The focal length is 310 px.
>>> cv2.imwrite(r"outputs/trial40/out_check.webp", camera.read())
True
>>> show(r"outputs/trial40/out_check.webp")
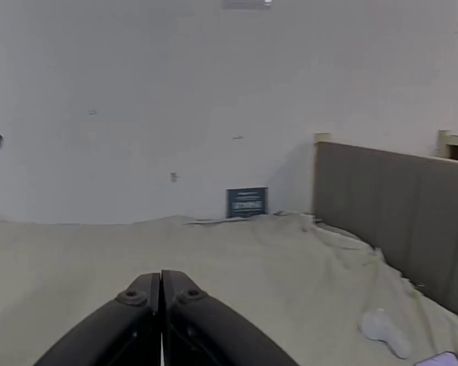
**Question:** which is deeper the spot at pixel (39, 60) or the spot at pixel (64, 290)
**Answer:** The spot at pixel (39, 60)

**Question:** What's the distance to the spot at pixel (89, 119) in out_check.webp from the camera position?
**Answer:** About 117.0 cm

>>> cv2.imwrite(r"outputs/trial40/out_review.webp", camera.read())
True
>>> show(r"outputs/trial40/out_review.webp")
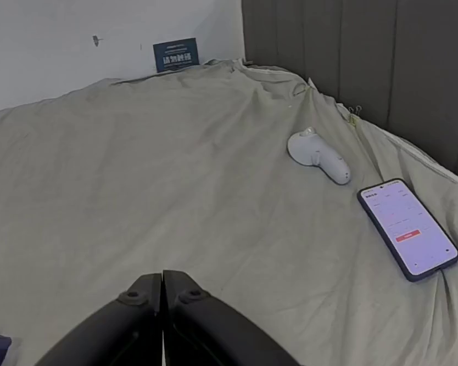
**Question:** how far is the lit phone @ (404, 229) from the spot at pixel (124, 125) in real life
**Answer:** About 60.1 cm

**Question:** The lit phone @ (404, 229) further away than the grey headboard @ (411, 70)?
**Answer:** No

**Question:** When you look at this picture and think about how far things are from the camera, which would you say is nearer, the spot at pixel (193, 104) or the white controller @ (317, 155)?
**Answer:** The white controller @ (317, 155)

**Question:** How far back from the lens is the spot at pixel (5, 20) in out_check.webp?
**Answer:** About 101.0 cm

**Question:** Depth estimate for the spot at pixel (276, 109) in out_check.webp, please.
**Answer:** About 129.2 cm

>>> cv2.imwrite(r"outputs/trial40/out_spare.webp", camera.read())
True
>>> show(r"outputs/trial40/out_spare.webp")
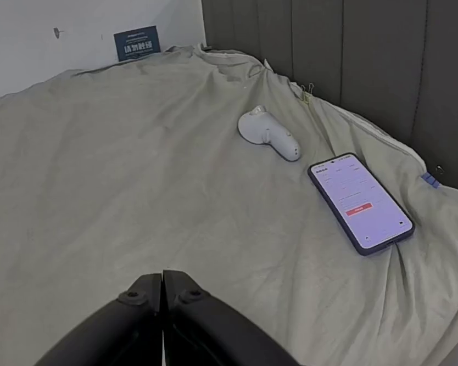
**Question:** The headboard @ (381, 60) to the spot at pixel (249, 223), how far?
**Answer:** About 30.2 cm

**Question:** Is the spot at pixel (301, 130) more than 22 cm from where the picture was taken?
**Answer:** Yes

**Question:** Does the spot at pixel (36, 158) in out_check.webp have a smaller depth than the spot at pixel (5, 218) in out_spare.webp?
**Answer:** No

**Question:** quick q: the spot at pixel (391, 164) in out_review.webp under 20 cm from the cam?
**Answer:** No

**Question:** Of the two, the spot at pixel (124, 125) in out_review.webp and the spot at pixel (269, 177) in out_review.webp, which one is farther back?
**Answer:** The spot at pixel (124, 125) in out_review.webp

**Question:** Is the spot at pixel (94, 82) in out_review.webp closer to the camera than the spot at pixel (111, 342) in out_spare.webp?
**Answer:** No

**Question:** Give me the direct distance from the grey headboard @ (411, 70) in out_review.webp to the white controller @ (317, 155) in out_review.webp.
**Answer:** About 20.9 cm

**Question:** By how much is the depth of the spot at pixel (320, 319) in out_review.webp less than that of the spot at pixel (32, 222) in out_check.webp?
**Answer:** 90.0 cm

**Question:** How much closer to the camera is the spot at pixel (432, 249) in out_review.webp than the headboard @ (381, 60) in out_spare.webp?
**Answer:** 7.9 cm

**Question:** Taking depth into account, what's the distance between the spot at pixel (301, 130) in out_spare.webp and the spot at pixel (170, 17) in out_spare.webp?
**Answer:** About 90.2 cm

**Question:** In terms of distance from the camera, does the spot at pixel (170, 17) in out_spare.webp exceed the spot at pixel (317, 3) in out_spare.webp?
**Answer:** Yes

